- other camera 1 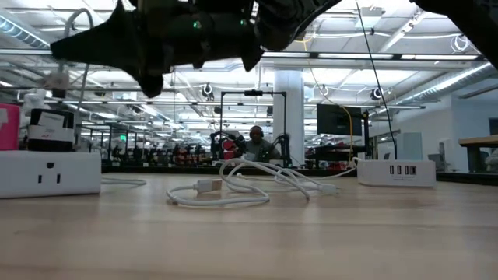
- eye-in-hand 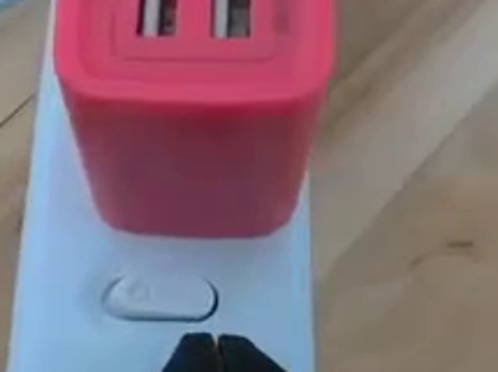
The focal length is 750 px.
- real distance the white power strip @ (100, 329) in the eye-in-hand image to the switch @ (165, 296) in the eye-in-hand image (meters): 0.01
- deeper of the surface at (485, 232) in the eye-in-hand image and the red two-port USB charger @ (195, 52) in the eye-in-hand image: surface at (485, 232) in the eye-in-hand image
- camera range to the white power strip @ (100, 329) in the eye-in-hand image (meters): 0.11
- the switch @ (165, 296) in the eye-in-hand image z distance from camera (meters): 0.11
